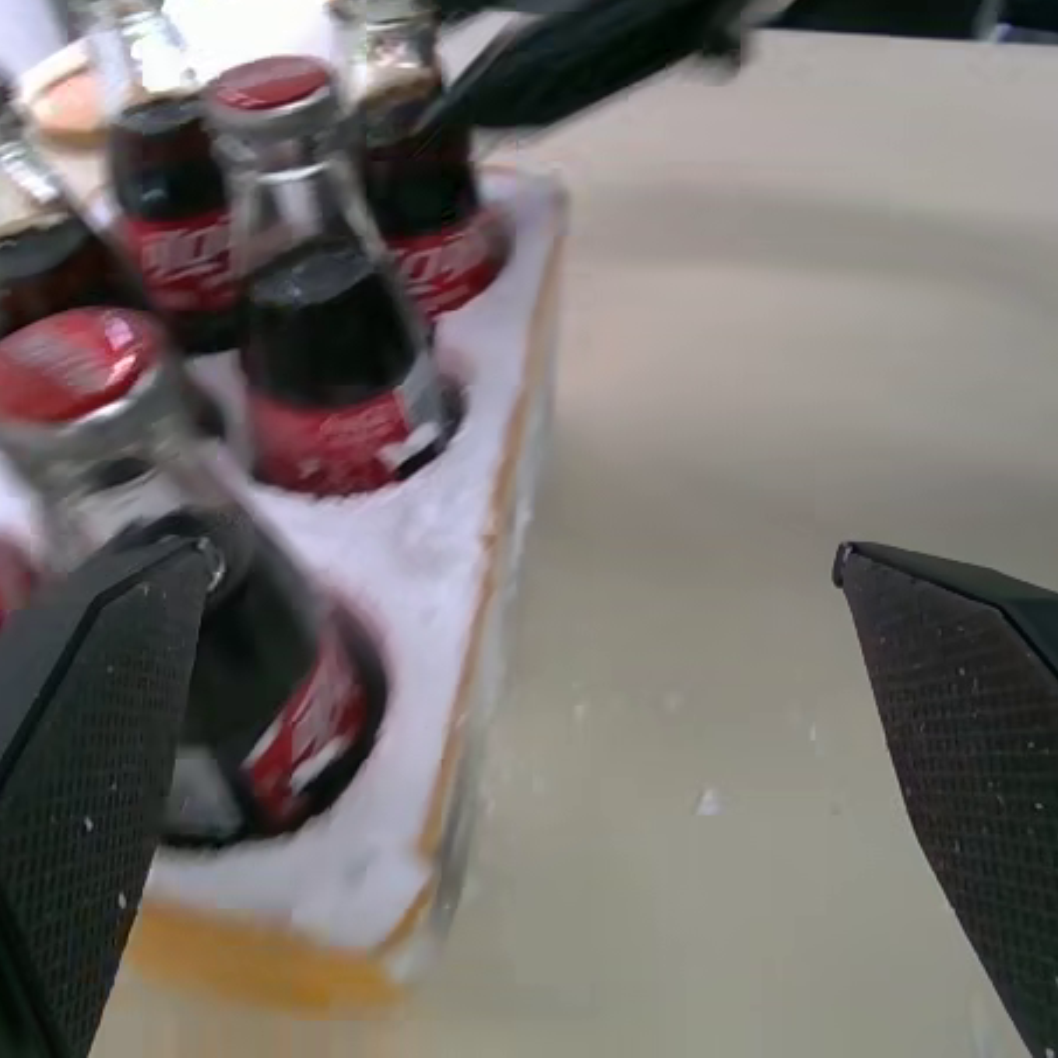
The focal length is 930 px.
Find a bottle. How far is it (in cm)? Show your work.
Position in the image: (351, 409)
Edges: (294, 56), (366, 489)
Apparent size = sqrt((366 - 294)^2 + (489 - 56)^2) = 439 px
True size ≈ 9.9 cm
Distance = focal length * true size / apparent size = 930 * 9.9 / 439 = 21.0 cm
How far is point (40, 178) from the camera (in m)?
0.224
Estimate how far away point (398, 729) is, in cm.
18.0
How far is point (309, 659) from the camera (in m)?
0.171
